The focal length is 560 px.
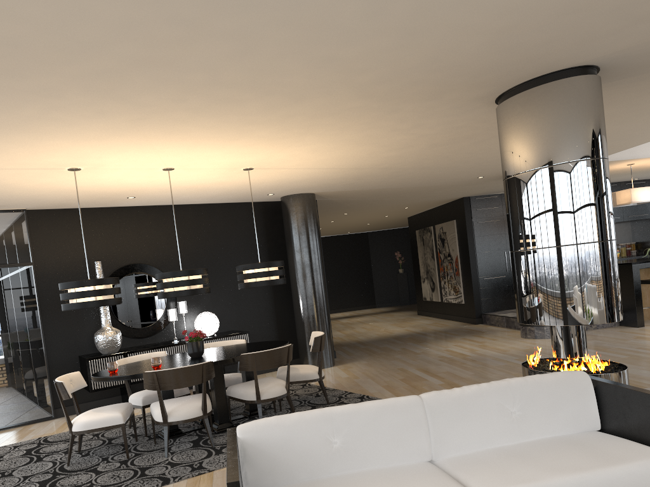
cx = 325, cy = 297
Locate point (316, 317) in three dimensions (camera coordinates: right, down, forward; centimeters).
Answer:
(-13, 31, 868)

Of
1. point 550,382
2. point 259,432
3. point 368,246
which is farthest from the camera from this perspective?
point 368,246

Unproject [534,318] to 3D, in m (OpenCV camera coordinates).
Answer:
(1.64, 0.17, 4.38)

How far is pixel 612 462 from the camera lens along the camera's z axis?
2476mm

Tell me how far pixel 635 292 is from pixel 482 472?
7.91m

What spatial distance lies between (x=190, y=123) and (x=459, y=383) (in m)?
4.24

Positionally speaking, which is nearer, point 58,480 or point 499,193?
point 58,480

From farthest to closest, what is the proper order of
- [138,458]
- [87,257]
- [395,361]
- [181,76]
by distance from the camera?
[395,361] → [87,257] → [138,458] → [181,76]

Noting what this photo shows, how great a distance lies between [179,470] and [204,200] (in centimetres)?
462

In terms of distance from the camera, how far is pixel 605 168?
13.2 ft

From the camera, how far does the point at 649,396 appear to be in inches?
104

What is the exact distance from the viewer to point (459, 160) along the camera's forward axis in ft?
23.8

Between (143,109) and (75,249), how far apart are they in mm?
4310

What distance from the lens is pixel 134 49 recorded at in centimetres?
286

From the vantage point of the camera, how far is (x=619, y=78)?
4.38m

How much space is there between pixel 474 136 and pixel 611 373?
2.95 m

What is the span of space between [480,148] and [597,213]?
2.85m

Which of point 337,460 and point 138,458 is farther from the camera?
point 138,458

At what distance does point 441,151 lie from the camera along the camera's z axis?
6.52 m

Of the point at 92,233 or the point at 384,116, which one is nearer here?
the point at 384,116

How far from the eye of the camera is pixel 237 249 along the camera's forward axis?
28.7 feet

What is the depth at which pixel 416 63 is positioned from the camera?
11.6 feet

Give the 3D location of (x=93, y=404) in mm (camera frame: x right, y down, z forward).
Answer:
(-3121, 1455, 7558)
